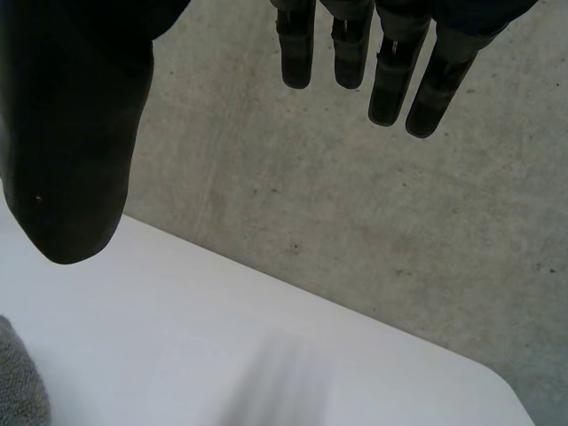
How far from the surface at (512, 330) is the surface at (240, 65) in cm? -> 69.9
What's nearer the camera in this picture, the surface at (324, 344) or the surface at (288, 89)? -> surface at (324, 344)
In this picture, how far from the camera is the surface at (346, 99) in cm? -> 62.5
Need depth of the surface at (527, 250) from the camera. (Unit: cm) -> 60.0
